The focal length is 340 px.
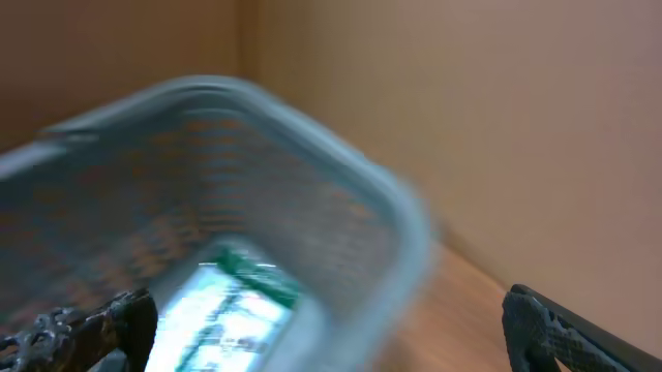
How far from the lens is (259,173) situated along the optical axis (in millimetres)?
417

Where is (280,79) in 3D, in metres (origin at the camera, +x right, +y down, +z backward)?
(-0.102, -0.213, -0.665)

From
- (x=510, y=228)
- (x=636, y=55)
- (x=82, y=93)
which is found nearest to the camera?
(x=636, y=55)

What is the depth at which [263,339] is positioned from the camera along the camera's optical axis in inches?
16.96

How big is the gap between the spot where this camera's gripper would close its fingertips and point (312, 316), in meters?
0.394

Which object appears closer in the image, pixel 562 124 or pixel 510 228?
pixel 562 124

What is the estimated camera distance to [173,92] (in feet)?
1.183

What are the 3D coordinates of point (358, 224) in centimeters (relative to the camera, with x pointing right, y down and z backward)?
(2.7, 4.0, -35.3)

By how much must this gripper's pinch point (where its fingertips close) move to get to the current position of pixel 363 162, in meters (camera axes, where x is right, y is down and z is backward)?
(0.032, -0.057, -0.239)

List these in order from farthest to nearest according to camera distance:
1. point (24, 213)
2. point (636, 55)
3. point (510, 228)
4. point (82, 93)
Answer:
point (510, 228)
point (82, 93)
point (636, 55)
point (24, 213)

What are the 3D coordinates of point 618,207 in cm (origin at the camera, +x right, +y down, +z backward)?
(33.8, 2.5, -39.4)

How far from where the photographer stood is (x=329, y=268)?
42.3 cm

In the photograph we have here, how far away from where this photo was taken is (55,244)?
31.0 cm

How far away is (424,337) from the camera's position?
0.504 meters

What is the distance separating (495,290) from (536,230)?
14.9 cm

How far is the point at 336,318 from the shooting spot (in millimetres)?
460

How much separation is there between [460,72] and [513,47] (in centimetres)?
6.8

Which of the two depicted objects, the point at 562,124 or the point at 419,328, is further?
the point at 419,328

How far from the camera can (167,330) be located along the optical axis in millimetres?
419

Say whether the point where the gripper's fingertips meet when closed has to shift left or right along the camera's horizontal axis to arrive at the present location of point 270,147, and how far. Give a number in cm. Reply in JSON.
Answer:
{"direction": "left", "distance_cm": 7.0}

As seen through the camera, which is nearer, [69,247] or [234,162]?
[69,247]

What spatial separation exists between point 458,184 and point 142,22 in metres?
0.512

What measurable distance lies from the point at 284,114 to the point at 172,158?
0.466 feet

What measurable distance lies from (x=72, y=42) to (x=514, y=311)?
52.2 cm

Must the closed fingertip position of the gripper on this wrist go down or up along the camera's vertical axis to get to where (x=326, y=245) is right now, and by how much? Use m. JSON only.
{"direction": "down", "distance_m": 0.037}

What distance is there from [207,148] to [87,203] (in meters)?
0.139

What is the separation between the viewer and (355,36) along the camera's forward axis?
1.649 feet
